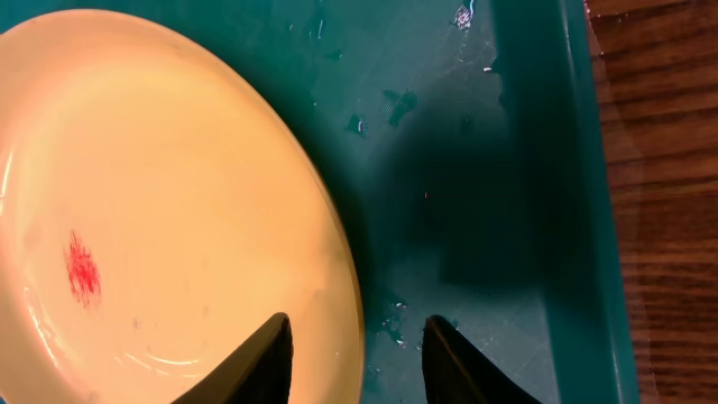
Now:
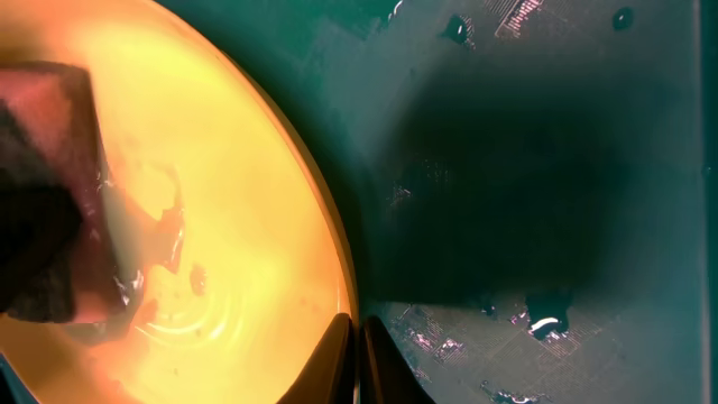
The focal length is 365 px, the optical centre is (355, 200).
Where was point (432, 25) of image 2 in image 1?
[338, 121]
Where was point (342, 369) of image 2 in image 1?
on the gripper
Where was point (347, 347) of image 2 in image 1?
on the gripper
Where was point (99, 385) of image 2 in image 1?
out of view
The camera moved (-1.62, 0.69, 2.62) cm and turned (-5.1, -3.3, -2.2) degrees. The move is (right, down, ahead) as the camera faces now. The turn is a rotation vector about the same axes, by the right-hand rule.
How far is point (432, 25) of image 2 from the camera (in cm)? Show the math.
In image 1: (338, 121)
Lens distortion: small
Corrected for the turn = (338, 121) rotated by (5.1, 3.3, 2.2) degrees = (363, 86)
Shift in x = 363 - 432 = -69 px
Pixels from centre = 363 - 355 = 8 px
Depth = (focal length * move right - pixels from centre * move ahead) / shift = (365 * (-1.62) - 8 * 2.62) / (-69) = (-591.3 - 20.96) / (-69) = -612.26 / (-69) = 8.9 cm
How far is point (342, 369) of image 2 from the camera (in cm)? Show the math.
In image 1: it moves with the camera, so can't triangulate
Depth by eye: about 6.6 cm
